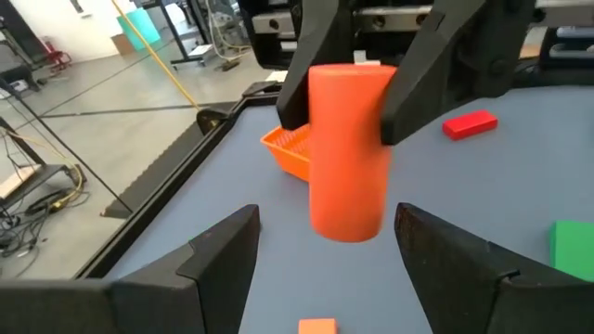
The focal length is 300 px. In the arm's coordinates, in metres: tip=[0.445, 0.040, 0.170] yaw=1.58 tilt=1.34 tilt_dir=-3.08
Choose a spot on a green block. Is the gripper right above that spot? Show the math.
Green block: pixel (572, 233)
Going straight down, the gripper lands at: (327, 222)
Gap right in the picture ~ 0.182 m
Gap up in the picture ~ 0.091 m (measured in the arm's xy plane; from this camera angle, the point appears below the landing spot)
Picture right, in the arm's axes = (cos(yaw), sin(yaw)) = (cos(1.58), sin(1.58)) = (-0.009, 1.000)
Picture up, in the arm's axes = (-sin(yaw), cos(yaw)) = (-1.000, -0.009)
Move = gap right * picture right + gap up * picture up = 0.182 * (-0.009, 1.000) + 0.091 * (-1.000, -0.009) = (-0.093, 0.181) m
New position = tip + move = (0.445, 0.040) + (-0.093, 0.181) = (0.352, 0.221) m
Distance to move = sqrt((-0.093)**2 + 0.181**2) = 0.203 m
Lined up (within 0.02 m)? 0.203 >= 0.02, so no
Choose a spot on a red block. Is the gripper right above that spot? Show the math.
Red block: pixel (477, 122)
Going straight down, the gripper lands at: (327, 222)
Gap right in the picture ~ 0.197 m
Gap up in the picture ~ 0.279 m
Picture right, in the arm's axes = (cos(yaw), sin(yaw)) = (cos(1.58), sin(1.58)) = (-0.009, 1.000)
Picture up, in the arm's axes = (-sin(yaw), cos(yaw)) = (-1.000, -0.009)
Move = gap right * picture right + gap up * picture up = 0.197 * (-0.009, 1.000) + 0.279 * (-1.000, -0.009) = (-0.281, 0.194) m
New position = tip + move = (0.445, 0.040) + (-0.281, 0.194) = (0.164, 0.234) m
Distance to move = sqrt((-0.281)**2 + 0.194**2) = 0.341 m
Lined up (within 0.02 m)? 0.341 >= 0.02, so no
